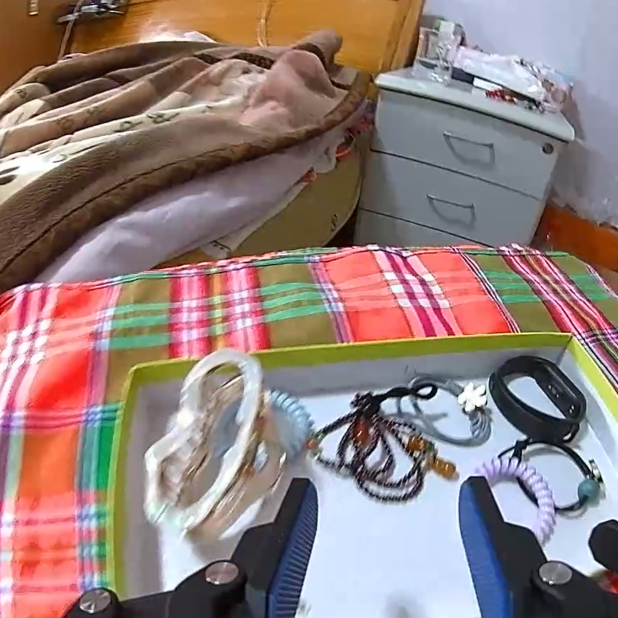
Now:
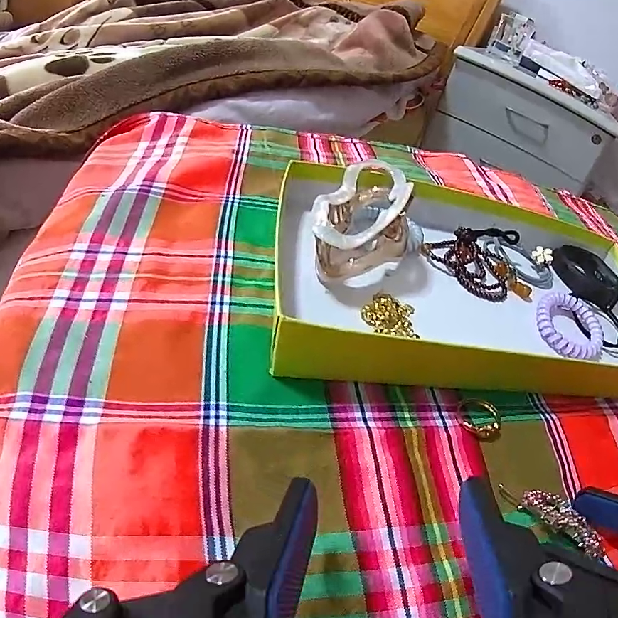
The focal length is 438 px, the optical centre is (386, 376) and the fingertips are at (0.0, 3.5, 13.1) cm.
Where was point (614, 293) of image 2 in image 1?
[571, 423]
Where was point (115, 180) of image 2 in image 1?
out of view
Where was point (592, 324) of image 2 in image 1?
[538, 492]
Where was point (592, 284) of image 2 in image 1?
[542, 421]
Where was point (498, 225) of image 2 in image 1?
[410, 372]
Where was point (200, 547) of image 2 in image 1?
out of view
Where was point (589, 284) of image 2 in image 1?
[538, 421]
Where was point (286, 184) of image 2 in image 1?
[138, 394]
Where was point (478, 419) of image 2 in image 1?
out of view
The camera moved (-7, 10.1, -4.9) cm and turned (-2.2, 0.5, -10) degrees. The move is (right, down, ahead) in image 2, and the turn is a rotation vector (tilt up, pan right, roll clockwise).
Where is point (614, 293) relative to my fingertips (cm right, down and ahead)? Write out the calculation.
In image 1: (571, 423)
Lens distortion: too large to triangulate
Estimated depth ~ 29.8 cm
Right of the camera ~ 17.4 cm
Down from the camera ~ -6.3 cm
From the fingertips = (right, down, depth) - fingertips = (17.4, -6.3, 29.8) - (0.0, 3.5, 13.1) = (17.4, -9.8, 16.7) cm
Between the fingers? no
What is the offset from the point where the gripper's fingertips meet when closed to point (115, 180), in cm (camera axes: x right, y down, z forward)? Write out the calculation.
In image 1: out of view, so can't triangulate
Estimated depth ~ 23.4 cm
Right of the camera ~ -18.3 cm
Down from the camera ~ -13.2 cm
From the fingertips = (right, down, depth) - fingertips = (-18.3, -13.2, 23.4) - (0.0, 3.5, 13.1) = (-18.3, -16.7, 10.3) cm
Between the fingers? no
